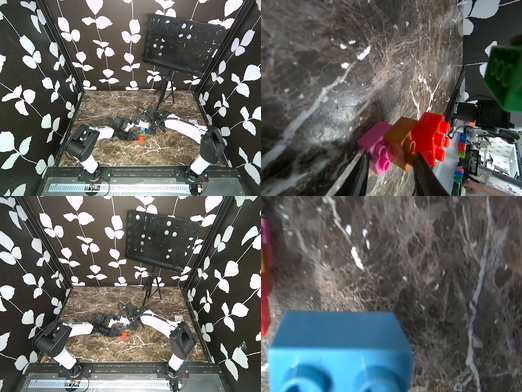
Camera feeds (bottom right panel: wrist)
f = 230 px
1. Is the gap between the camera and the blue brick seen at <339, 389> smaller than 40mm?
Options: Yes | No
No
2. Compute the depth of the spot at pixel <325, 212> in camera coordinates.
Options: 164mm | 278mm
164mm
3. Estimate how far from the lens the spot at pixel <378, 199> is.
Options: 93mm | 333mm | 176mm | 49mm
176mm
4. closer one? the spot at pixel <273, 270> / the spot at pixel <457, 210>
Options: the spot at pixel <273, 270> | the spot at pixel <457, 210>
the spot at pixel <273, 270>
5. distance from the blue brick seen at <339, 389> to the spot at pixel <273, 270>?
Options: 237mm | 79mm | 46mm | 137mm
137mm
